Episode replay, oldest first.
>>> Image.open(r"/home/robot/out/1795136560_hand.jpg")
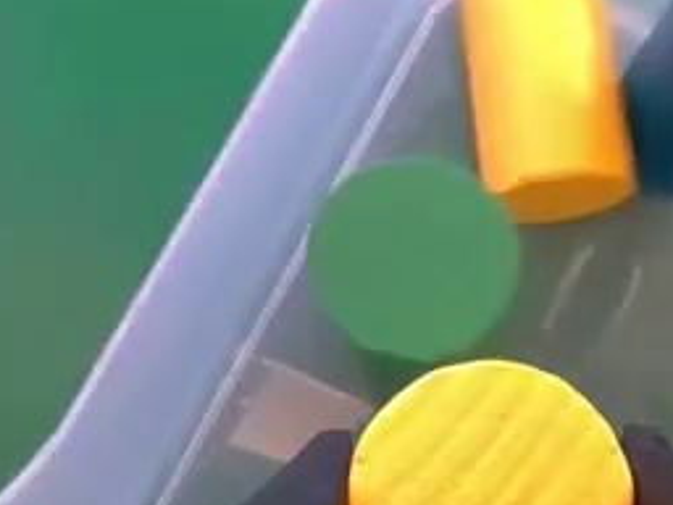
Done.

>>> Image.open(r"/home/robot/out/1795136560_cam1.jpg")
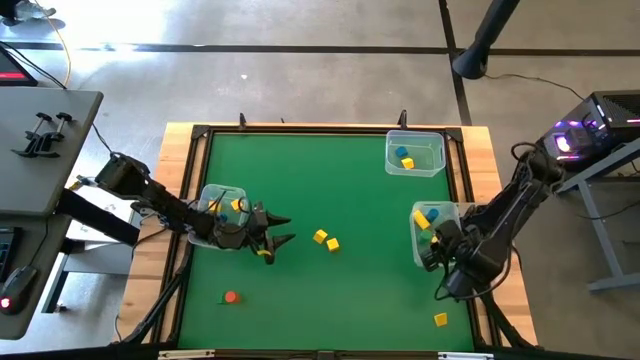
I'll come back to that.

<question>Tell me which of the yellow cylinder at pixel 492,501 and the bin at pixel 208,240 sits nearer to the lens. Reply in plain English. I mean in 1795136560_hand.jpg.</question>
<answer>I'd say the yellow cylinder.</answer>
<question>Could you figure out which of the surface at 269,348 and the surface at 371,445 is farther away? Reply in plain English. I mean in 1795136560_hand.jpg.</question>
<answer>The more distant is the surface at 269,348.</answer>
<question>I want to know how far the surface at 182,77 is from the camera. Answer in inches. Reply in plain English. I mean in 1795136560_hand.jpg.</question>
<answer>I'd estimate 8.1 inches.</answer>
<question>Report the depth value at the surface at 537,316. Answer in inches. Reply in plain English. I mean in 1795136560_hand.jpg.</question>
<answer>About 7.4 inches from the camera.</answer>
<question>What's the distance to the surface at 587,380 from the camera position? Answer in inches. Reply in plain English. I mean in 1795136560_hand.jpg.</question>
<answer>About 7.2 inches.</answer>
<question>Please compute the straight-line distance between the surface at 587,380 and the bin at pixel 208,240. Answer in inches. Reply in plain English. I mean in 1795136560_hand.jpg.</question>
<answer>Looks like 3.5 inches.</answer>
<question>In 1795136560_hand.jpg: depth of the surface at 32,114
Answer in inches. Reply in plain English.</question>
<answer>8.1 inches or so.</answer>
